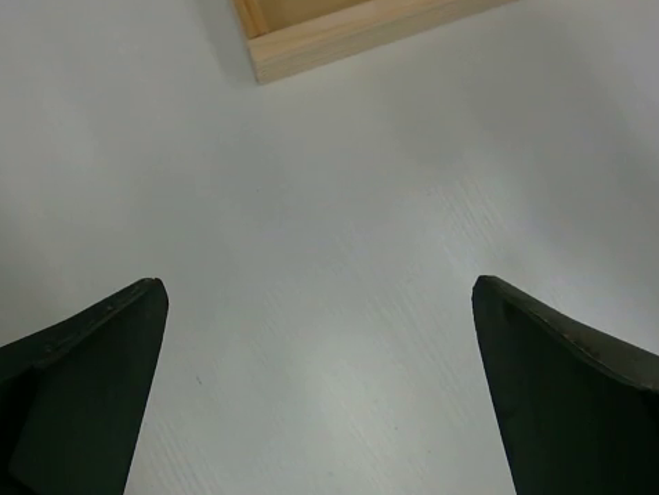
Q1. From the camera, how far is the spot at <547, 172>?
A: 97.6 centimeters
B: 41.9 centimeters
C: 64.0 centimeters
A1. B

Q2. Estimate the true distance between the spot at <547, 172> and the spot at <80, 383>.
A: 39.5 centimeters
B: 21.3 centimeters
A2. A

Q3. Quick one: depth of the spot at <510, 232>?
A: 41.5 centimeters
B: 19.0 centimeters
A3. A

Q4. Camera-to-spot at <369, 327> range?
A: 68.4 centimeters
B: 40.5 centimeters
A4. B

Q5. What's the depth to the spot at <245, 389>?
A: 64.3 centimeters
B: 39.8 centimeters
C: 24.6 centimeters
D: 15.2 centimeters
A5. B

